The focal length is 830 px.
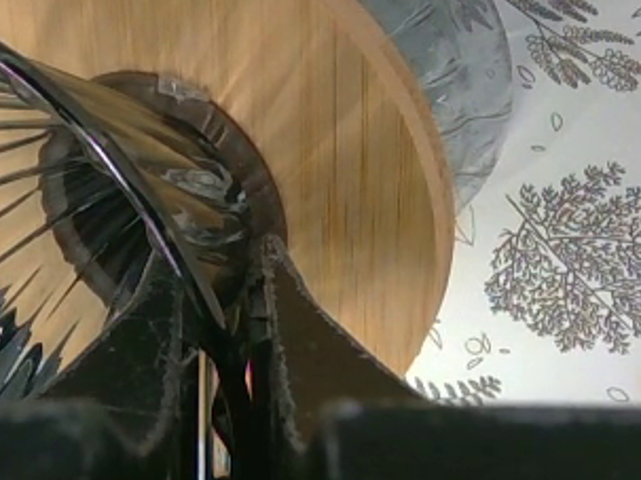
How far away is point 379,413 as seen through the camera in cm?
3.5

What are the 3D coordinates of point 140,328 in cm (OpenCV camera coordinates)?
(-2.2, 1.1, 10.0)

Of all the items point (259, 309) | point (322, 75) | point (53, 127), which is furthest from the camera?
point (53, 127)

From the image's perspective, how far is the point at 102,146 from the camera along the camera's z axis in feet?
0.395

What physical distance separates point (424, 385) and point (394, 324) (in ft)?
0.488

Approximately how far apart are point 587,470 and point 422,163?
0.360 ft

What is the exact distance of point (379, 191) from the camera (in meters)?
0.147

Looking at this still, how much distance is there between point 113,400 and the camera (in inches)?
3.10

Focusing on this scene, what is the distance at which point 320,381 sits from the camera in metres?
0.085

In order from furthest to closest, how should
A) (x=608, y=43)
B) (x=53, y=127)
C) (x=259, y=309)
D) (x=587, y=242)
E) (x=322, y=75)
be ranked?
(x=587, y=242) > (x=608, y=43) > (x=53, y=127) > (x=322, y=75) > (x=259, y=309)

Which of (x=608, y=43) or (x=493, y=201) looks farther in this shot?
(x=493, y=201)

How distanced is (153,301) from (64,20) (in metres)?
0.077

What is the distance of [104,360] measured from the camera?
0.090m

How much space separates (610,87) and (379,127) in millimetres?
114

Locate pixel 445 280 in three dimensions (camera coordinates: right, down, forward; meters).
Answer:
(0.022, 0.007, 0.154)

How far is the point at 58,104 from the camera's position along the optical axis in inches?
4.78

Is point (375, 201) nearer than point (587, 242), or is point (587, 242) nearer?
point (375, 201)

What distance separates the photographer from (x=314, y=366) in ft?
0.293

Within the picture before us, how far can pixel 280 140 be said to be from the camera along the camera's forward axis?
0.150 m

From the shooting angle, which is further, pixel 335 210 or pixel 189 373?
pixel 335 210

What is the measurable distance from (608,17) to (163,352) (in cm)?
17.5

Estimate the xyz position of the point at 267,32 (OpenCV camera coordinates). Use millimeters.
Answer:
(-9, -36, 142)
